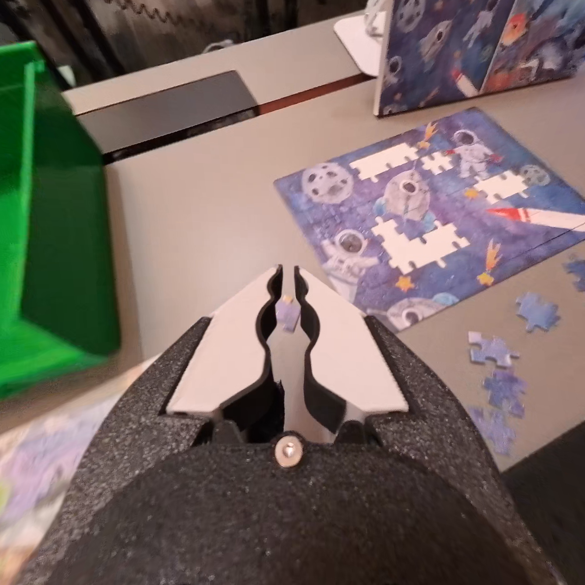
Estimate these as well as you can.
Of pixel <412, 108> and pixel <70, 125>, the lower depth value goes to pixel <70, 125>.
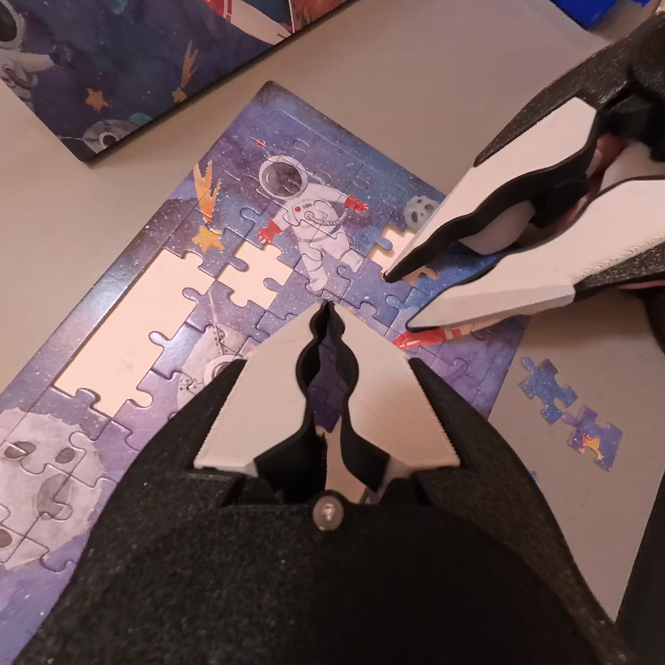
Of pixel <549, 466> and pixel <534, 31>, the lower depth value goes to pixel <549, 466>.
